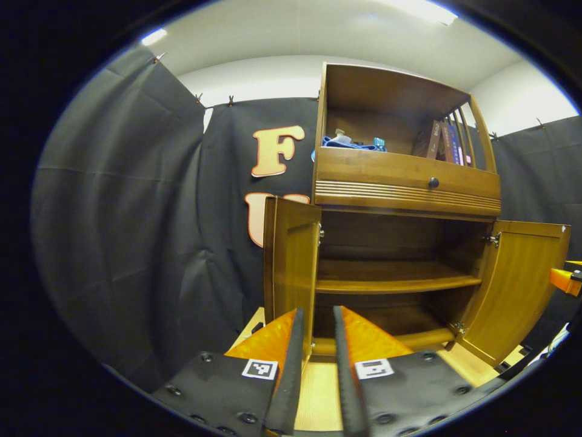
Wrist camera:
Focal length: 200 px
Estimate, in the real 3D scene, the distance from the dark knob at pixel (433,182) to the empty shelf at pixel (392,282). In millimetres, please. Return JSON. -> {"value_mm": 316}
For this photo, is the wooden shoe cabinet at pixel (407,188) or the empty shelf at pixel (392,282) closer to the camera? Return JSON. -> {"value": "wooden shoe cabinet"}
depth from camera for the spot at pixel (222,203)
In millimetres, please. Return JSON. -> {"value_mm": 1007}
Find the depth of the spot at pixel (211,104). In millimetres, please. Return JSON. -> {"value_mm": 1081}
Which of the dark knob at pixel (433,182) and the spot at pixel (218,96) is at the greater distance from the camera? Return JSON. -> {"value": "spot at pixel (218,96)"}
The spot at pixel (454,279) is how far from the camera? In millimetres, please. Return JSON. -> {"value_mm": 409}
